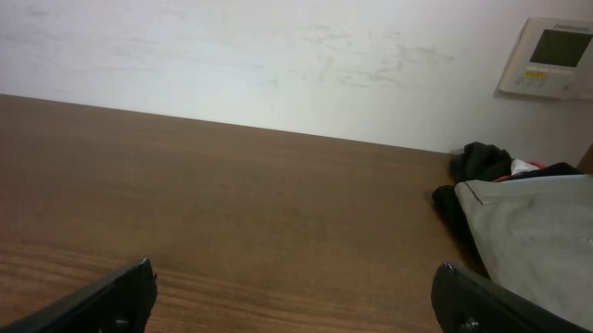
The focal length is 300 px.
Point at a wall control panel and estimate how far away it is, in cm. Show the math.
Position in the image: (554, 55)
Endpoints: (545, 96), (552, 19)
Span in the image = sqrt((552 - 545)**2 + (96 - 19)**2) = 77 px
Actual span ~ 13.0 cm
Distance from the camera = focal length * actual span / span in the image = 300 * 13.0 / 77 = 50.6 cm
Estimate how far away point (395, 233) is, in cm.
38.5
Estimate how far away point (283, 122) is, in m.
0.625
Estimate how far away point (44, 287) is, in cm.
26.8
